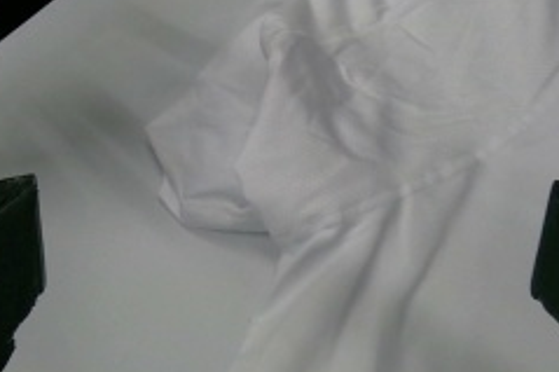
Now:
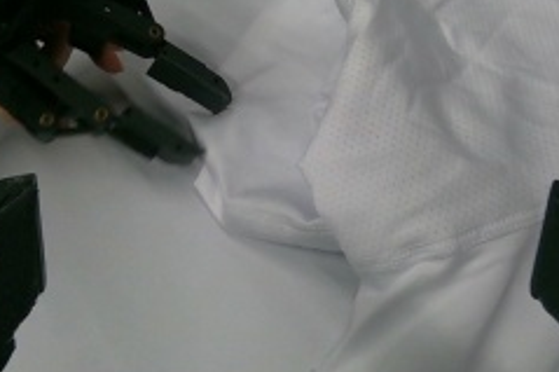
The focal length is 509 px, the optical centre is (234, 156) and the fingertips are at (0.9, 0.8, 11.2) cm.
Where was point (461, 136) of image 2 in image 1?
[347, 142]
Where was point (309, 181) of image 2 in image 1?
[241, 178]
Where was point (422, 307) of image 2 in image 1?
[322, 263]
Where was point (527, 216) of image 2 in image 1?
[389, 194]
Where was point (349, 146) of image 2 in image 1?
[268, 152]
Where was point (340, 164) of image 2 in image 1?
[262, 165]
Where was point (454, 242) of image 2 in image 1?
[341, 214]
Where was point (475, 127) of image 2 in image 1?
[357, 136]
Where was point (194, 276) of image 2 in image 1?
[158, 260]
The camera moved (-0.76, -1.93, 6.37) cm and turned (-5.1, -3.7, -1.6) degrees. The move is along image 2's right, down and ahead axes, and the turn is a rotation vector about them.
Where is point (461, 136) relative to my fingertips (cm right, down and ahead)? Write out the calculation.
In image 1: (347, 142)
Lens distortion: small
With the camera's turn undone = (347, 142) rotated by (5.1, 3.7, 1.6) degrees = (384, 100)
Shift in x = 384 − 461 = -77 px
Pixels from centre = 384 − 234 = 150 px
Depth = (focal length × move right − pixels from centre × move ahead) ÷ shift = (509 × (-0.76) − 150 × 6.37) ÷ (-77) = (-386.84 − 955.5) ÷ (-77) = -1342.34 ÷ (-77) = 17.4 cm
Right of the camera = (x − centre x) × depth ÷ focal length = (461 − 234) × 17.4 ÷ 509 = 7.8 cm
Down from the camera = (y − centre y) × depth ÷ focal length = (136 − 156) × 17.4 ÷ 509 = -0.7 cm
Offset = (right, down, depth) − fingertips = (7.8, -0.7, 17.4) − (0.9, 0.8, 11.2) = (6.9, -1.5, 6.2) cm
Between the fingers? no
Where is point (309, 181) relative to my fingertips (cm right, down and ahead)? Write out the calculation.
In image 1: (241, 178)
Lens distortion: small
With the camera's turn undone = (241, 178) rotated by (5.1, 3.7, 1.6) degrees = (274, 133)
Shift in y = 133 − 181 = -48 px
Pixels from centre = 133 − 156 = -23 px
Depth = (focal length × move down − pixels from centre × move ahead) ÷ shift = (509 × (-1.93) − (-23) × 6.37) ÷ (-48) = (-982.37 − (-146.51)) ÷ (-48) = -835.86 ÷ (-48) = 17.4 cm
Right of the camera = (x − centre x) × depth ÷ focal length = (309 − 234) × 17.4 ÷ 509 = 2.6 cm
Down from the camera = (y − centre y) × depth ÷ focal length = (181 − 156) × 17.4 ÷ 509 = 0.9 cm
Offset = (right, down, depth) − fingertips = (2.6, 0.9, 17.4) − (0.9, 0.8, 11.2) = (1.7, 0.1, 6.2) cm
Between the fingers? no
